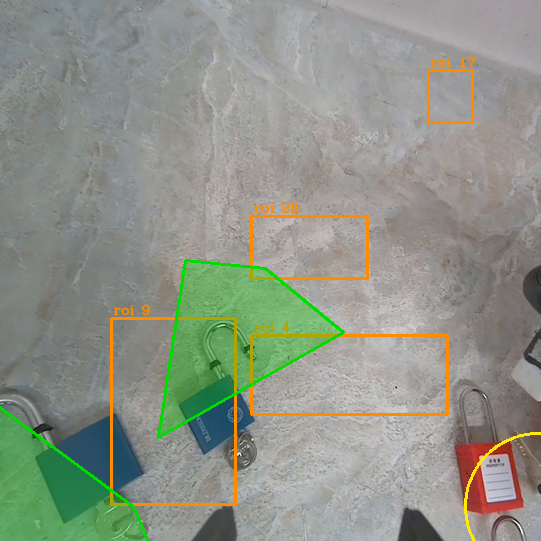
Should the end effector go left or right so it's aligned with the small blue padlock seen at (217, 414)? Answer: left
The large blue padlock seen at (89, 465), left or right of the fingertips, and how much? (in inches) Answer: 5.0 left
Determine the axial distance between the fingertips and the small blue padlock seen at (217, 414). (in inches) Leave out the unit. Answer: 5.0
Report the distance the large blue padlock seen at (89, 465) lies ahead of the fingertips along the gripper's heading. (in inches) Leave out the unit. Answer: 3.7
